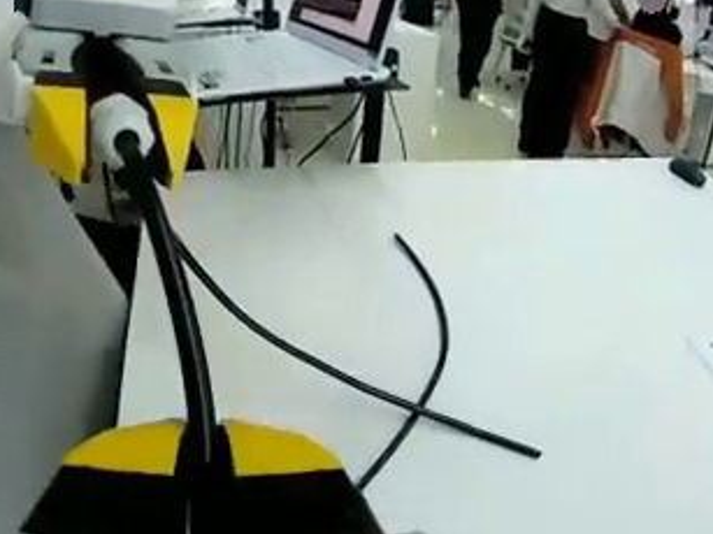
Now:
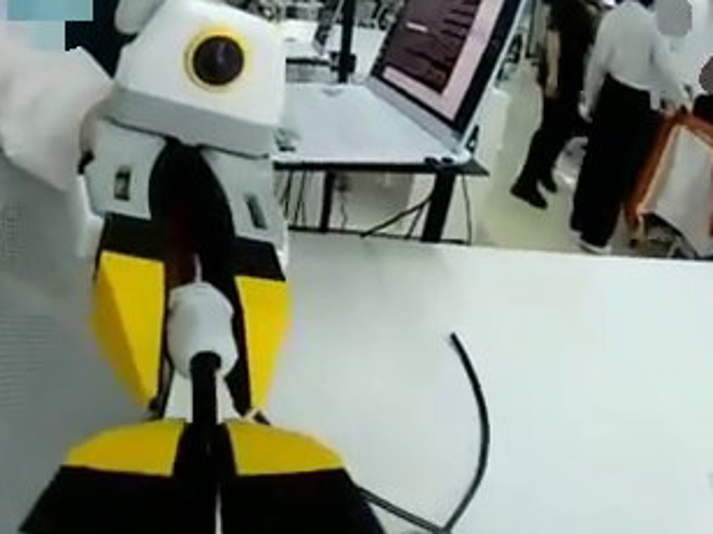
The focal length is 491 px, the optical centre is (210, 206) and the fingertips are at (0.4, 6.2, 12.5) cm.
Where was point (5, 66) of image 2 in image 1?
out of view
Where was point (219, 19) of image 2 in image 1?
out of view
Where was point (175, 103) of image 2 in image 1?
[85, 1]
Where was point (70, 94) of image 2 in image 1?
out of view
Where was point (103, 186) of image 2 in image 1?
[31, 61]
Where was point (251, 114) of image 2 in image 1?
[149, 1]
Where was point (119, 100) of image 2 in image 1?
[39, 10]
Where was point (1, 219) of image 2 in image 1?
out of view
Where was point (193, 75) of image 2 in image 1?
out of view
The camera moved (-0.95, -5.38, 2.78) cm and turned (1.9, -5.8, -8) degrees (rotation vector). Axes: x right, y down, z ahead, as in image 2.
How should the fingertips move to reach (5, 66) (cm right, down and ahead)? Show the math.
Same point in image 1: out of view, so can't triangulate
Estimated depth ~ 28.8 cm
Right of the camera ~ -13.2 cm
Down from the camera ~ -9.0 cm
From the fingertips = (right, down, depth) - fingertips = (-13.2, -9.0, 28.8) - (0.4, 6.2, 12.5) = (-13.6, -15.2, 16.3) cm
Between the fingers? no
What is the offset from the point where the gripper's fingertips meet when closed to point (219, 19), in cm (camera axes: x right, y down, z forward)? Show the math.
Same point in image 1: out of view, so can't triangulate
Estimated depth ~ 20.4 cm
Right of the camera ~ 0.4 cm
Down from the camera ~ -8.2 cm
From the fingertips = (right, down, depth) - fingertips = (0.4, -8.2, 20.4) - (0.4, 6.2, 12.5) = (0.0, -14.4, 7.9) cm
Between the fingers? no
